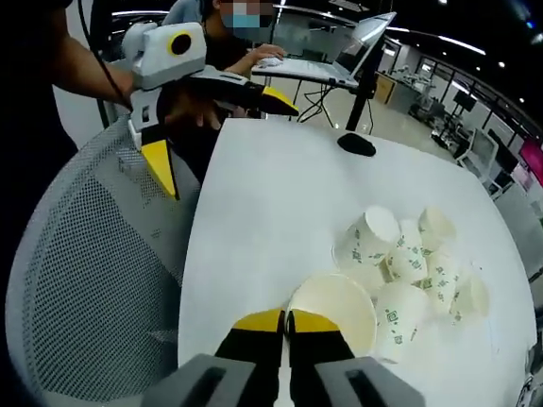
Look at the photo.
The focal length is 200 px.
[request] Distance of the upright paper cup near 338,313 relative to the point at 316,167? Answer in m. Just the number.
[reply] 0.312
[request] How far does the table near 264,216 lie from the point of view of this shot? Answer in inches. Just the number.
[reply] 11.6
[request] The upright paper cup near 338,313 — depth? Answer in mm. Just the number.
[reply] 123
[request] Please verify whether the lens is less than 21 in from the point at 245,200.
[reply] Yes
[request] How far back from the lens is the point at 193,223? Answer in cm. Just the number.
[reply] 27.2
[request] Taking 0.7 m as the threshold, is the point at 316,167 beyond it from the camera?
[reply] No
